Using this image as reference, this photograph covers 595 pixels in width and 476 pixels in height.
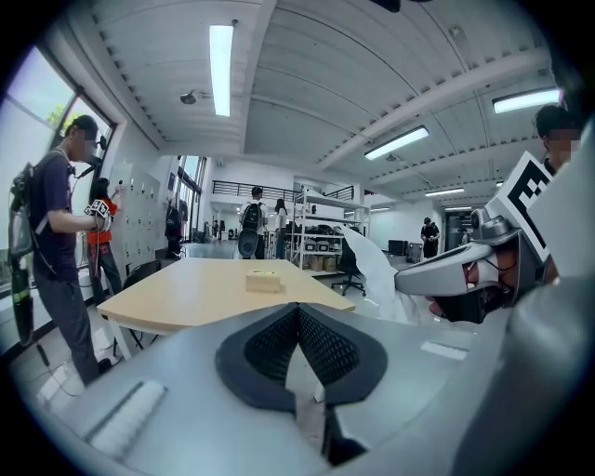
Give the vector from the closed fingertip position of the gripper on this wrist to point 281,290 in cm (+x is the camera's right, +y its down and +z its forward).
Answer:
(-9.0, 20.9, 55.0)

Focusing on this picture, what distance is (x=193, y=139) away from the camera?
2.058 meters

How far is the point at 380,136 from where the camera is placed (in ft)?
6.269

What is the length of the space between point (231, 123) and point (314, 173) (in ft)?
7.298

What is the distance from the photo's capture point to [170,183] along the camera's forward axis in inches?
102.08

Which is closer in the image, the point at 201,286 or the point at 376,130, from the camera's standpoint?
the point at 201,286

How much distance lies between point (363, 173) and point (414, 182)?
1776 millimetres

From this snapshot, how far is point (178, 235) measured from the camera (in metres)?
2.481

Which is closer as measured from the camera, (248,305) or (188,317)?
(188,317)

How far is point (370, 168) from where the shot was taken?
324.3 cm

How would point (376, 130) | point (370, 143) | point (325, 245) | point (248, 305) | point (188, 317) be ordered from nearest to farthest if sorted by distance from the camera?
point (188, 317)
point (248, 305)
point (376, 130)
point (370, 143)
point (325, 245)

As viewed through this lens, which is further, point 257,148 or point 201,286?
point 257,148

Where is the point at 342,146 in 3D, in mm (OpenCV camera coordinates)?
(874, -1777, 2411)

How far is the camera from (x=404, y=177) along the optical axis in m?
2.991

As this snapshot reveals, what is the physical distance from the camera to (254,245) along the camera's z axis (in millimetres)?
2115

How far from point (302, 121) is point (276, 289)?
2.411 metres

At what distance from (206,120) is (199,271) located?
2414mm

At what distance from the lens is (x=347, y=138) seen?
7.213 feet

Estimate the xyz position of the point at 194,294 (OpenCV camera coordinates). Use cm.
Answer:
(-45.0, 25.0, 50.9)

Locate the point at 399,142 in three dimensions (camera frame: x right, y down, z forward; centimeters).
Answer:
(151.0, -140.9, 159.4)

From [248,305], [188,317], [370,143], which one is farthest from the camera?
[370,143]

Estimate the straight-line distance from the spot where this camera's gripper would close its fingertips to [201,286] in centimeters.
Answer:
70.6

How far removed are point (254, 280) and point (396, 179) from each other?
14.271 feet

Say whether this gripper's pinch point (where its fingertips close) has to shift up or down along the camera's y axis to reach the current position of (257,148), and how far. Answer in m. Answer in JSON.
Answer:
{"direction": "up", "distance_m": 1.908}

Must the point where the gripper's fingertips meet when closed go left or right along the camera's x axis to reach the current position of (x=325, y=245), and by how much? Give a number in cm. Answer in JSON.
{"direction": "right", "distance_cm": 61.3}

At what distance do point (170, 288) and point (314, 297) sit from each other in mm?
670

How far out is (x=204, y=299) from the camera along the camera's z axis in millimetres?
485
